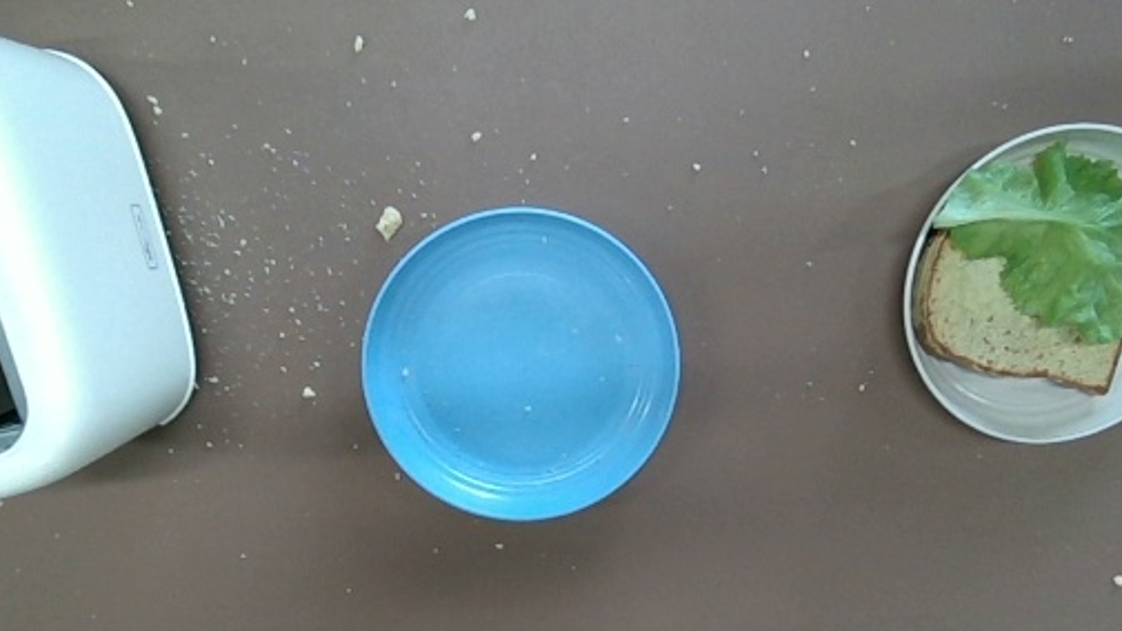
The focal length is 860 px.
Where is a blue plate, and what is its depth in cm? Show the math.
Location: (518, 336)
Opposite edges: (363, 364), (678, 364)
Size in pixels = 678 - 363 = 315 px
Real size ~ 19.7 cm
Depth = focal length * real size / size in pixels = 860 * 19.7 / 315 = 53.8 cm
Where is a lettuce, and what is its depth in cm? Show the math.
Location: (1092, 247)
Opposite edges: (1044, 324), (1083, 157)
Size in pixels = sqrt((1083 - 1044)**2 + (324 - 157)**2) = 171 px
Real size ~ 10.4 cm
Depth = focal length * real size / size in pixels = 860 * 10.4 / 171 = 52.3 cm
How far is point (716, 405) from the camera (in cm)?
56.7
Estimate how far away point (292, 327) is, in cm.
55.0
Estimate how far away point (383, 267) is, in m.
0.542
